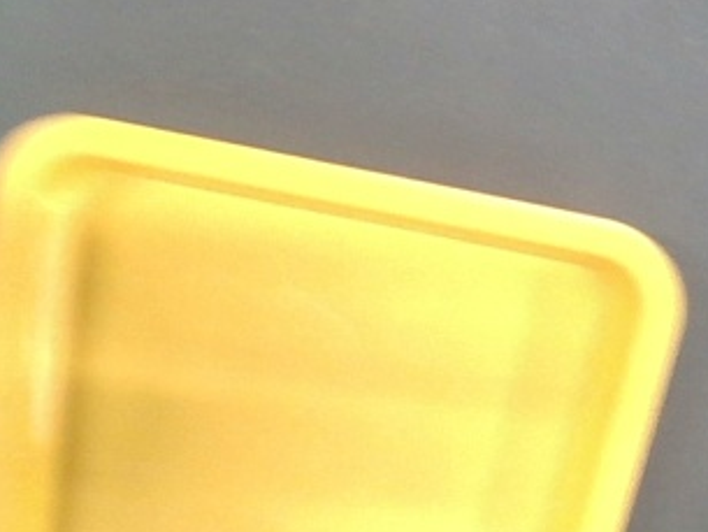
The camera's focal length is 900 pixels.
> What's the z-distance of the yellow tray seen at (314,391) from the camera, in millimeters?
382 millimeters
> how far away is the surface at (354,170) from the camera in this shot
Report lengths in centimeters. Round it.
34 centimeters
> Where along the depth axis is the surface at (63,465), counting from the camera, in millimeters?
397 millimeters
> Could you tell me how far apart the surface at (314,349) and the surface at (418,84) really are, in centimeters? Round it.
12 centimeters
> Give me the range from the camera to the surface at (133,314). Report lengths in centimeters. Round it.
38 centimeters
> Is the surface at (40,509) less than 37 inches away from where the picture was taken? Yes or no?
yes
